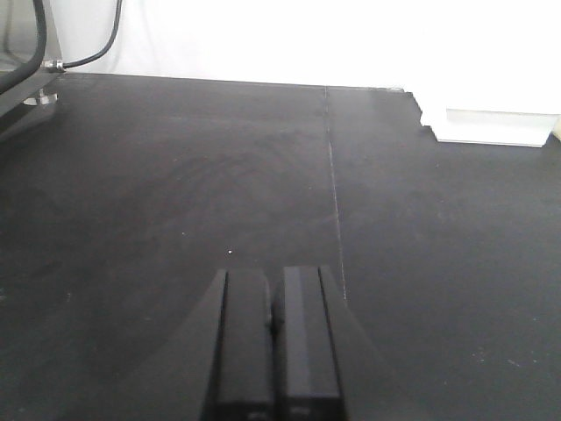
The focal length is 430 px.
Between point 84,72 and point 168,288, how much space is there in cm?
57.0

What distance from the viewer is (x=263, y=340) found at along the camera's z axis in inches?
3.41

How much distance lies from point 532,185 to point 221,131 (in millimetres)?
372

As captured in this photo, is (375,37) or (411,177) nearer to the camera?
(411,177)

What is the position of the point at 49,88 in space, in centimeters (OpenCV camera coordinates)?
(-34.2, -15.9, 67.5)

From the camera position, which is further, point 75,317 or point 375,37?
point 375,37

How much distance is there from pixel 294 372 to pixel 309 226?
0.326 meters

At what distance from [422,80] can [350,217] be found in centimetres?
35.6

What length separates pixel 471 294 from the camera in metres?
0.335

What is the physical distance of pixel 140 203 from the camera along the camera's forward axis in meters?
0.425

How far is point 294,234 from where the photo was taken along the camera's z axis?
390 millimetres

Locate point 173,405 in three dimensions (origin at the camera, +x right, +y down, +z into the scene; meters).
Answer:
(-0.015, 0.032, 0.065)

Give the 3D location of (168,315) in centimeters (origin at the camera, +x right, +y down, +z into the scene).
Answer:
(-7.2, 8.8, 30.7)

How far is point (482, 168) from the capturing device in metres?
0.506

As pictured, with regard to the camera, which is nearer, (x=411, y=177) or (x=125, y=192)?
(x=125, y=192)

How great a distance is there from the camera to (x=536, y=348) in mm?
295

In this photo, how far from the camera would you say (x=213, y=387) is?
7.2 cm

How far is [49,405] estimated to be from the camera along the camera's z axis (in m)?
0.250

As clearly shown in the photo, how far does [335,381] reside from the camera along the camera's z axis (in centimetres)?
7.7

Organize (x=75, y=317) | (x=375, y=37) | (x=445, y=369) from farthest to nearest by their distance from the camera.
(x=375, y=37) > (x=75, y=317) > (x=445, y=369)

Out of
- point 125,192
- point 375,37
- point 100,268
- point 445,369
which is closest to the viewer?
point 445,369

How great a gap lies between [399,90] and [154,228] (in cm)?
49.8

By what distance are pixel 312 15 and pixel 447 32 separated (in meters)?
0.209
